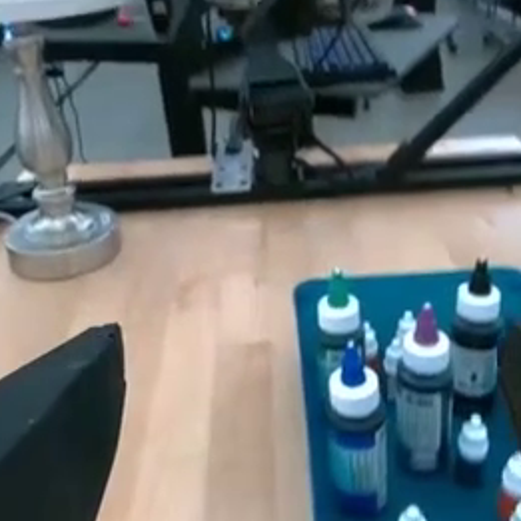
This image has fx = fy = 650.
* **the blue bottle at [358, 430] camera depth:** 35.5 cm
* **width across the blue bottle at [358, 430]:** 3.1 cm
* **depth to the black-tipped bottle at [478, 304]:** 41.7 cm
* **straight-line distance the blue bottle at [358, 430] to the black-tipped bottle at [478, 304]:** 12.4 cm
